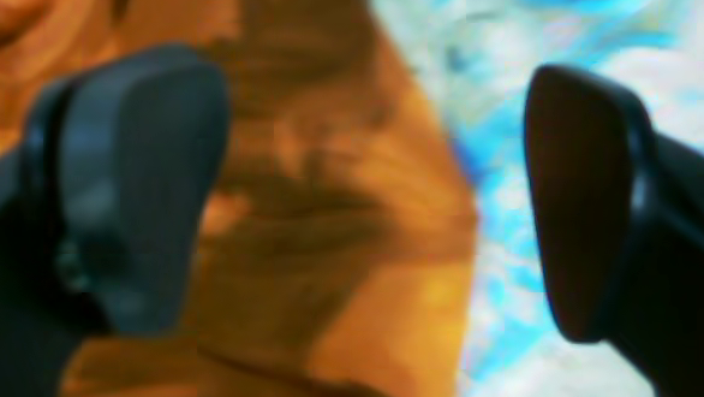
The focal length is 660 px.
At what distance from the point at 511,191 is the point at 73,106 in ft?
0.548

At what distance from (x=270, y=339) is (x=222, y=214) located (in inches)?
1.78

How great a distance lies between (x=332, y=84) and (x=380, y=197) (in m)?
0.040

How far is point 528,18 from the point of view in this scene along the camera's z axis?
0.659ft

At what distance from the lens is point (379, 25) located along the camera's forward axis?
18.7 centimetres

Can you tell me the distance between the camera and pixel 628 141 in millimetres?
80

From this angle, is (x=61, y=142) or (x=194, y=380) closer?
(x=61, y=142)

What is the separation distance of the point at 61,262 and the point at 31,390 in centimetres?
1.6

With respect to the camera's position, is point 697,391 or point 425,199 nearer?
point 697,391

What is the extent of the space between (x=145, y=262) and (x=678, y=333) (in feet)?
0.217

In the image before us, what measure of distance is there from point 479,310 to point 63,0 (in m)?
0.165

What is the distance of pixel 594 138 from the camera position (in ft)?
0.288

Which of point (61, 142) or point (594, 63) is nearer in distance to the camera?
point (61, 142)

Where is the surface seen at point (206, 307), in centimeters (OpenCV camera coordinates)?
(-4.4, 3.3, 20.2)

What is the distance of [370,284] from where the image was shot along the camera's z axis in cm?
21.6

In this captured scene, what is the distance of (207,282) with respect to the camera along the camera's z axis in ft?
0.654

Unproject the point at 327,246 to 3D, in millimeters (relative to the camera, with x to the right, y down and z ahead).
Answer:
(-8, 14, 207)

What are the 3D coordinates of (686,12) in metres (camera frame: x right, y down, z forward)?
(0.113, -0.063, 0.218)

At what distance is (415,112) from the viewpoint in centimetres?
20.0

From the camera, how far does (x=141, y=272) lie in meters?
0.086

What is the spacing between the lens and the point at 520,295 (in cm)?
23.8
